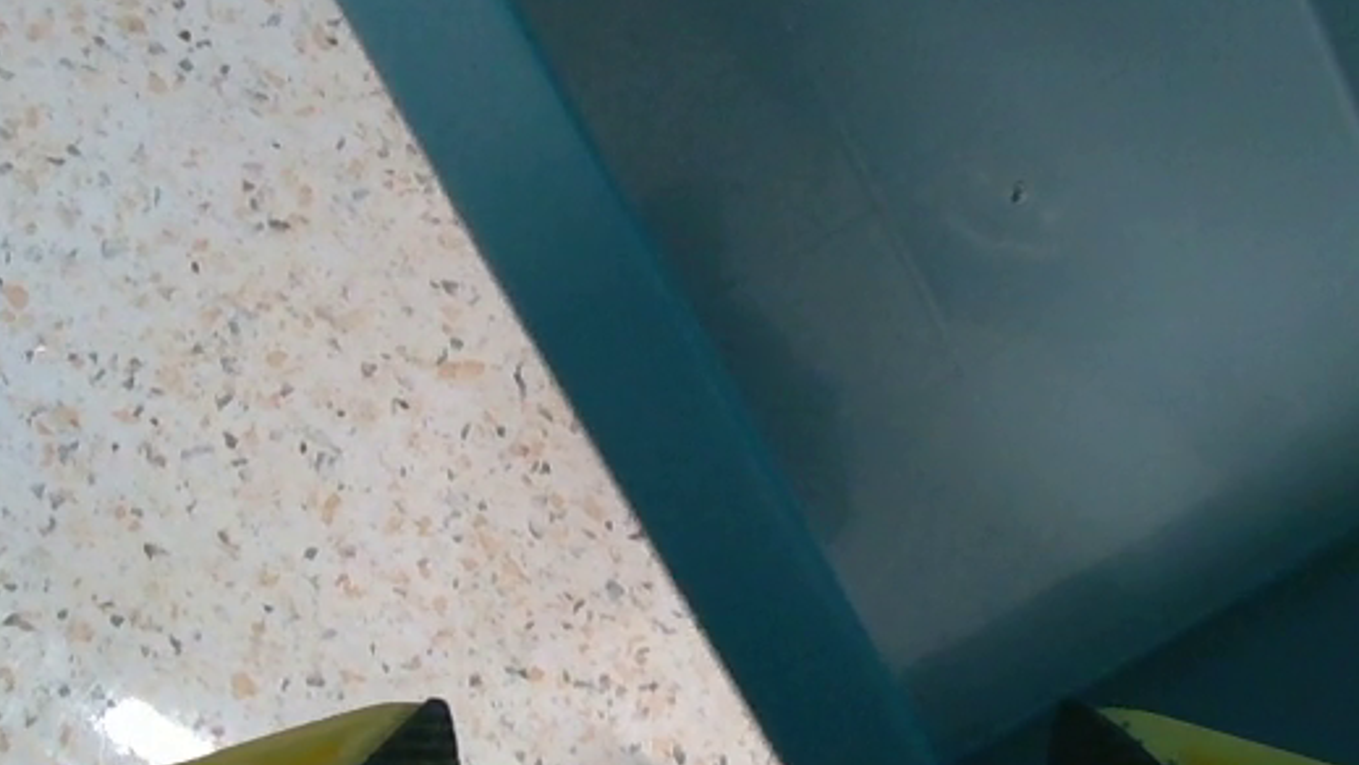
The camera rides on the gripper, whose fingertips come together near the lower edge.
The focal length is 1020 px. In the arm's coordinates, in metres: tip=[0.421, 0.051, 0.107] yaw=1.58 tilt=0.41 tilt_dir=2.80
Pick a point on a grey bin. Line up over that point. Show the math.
Grey bin: pixel (1030, 229)
Going straight down, the gripper lands at: (683, 526)
Gap right in the image ≈ 0.063 m
Gap up in the image ≈ 0.053 m
Image right, in the arm's axes = (cos(yaw), sin(yaw)) = (cos(1.58), sin(1.58)) = (-0.009, 1.000)
Image up, in the arm's axes = (-sin(yaw), cos(yaw)) = (-1.000, -0.009)
Move = gap right × image right + gap up × image up = 0.063 × (-0.009, 1.000) + 0.053 × (-1.000, -0.009) = (-0.054, 0.063) m
Goal = tip + move = (0.421, 0.051) + (-0.054, 0.063) = (0.367, 0.114) m
Distance to move = √((-0.054)² + 0.063²) = 0.083 m
Lined up to begin with (within 0.02 m)? 0.083 ≥ 0.02, so no
